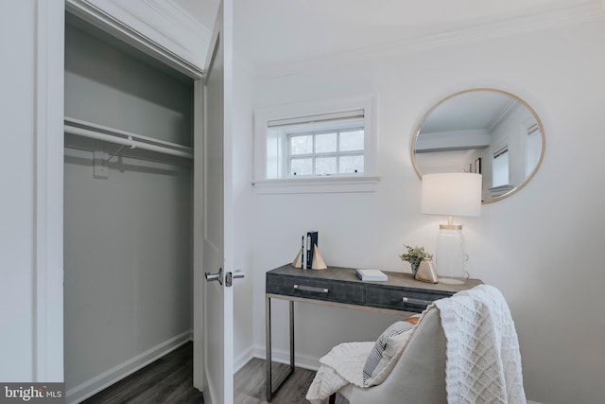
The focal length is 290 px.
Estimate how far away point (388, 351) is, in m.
1.16
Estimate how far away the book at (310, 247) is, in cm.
211.3
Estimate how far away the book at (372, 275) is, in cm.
182.0
